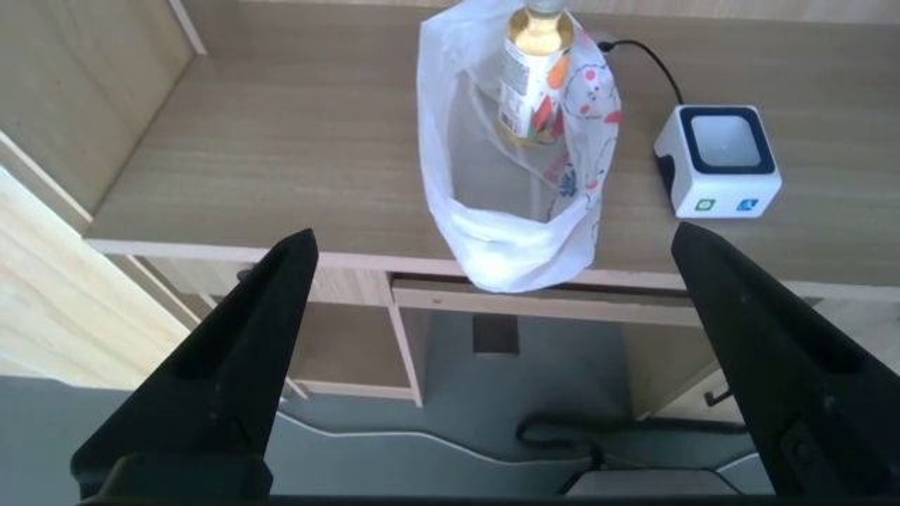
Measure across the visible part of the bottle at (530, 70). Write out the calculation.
Real size ~ 6.5 cm
Endpoints: (504, 67), (565, 74)
Size in pixels = sqrt((565 - 504)**2 + (74 - 67)**2) = 61 px
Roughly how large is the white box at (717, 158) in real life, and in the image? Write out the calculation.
Real size ~ 12.0 cm
Endpoints: (717, 106), (717, 217)
Size in pixels = 217 - 106 = 111 px
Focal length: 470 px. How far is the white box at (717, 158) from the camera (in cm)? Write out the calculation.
Distance from the camera = focal length * real size / size in pixels = 470 * 12.0 / 111 = 50.8 cm
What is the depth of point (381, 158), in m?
0.55
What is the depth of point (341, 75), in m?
0.64
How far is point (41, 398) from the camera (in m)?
1.12
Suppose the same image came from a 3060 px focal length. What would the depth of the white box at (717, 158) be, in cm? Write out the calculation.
Distance from the camera = focal length * real size / size in pixels = 3060 * 12.0 / 111 = 330.8 cm
